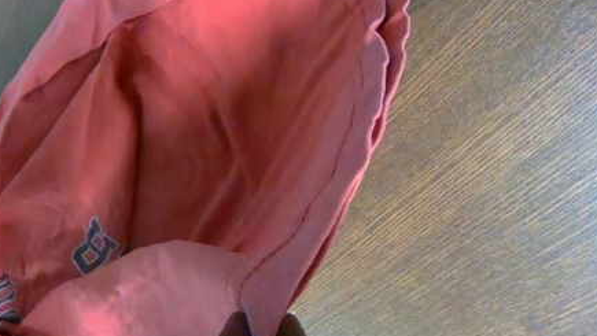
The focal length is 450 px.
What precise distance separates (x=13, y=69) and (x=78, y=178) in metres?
0.155

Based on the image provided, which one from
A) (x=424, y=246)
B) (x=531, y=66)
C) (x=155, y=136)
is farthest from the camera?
(x=155, y=136)

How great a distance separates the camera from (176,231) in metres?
0.335

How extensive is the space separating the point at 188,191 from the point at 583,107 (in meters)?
0.252

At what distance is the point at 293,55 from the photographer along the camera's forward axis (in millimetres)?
278

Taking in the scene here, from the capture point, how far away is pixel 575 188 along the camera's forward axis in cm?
25.7

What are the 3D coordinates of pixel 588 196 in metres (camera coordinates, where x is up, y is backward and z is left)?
(-0.016, -0.255, -0.157)

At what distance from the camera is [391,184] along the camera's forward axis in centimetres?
29.0

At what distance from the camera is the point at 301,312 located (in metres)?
0.329

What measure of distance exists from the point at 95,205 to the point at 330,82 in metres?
0.206

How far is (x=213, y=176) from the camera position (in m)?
0.319

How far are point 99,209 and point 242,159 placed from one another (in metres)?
0.126

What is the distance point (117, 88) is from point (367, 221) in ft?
0.665

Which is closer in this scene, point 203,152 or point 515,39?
point 515,39

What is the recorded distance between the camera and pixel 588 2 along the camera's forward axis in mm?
240

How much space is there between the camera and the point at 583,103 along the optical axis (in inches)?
9.78

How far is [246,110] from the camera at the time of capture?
301 mm

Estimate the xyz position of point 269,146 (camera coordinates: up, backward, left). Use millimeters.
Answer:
(14, -297, 20)

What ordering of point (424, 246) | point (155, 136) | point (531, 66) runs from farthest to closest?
point (155, 136), point (424, 246), point (531, 66)

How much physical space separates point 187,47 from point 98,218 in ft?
0.498

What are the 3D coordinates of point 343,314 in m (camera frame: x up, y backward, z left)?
(-0.105, -0.319, -0.032)

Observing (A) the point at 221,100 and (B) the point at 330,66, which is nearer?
(B) the point at 330,66

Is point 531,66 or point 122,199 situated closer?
point 531,66
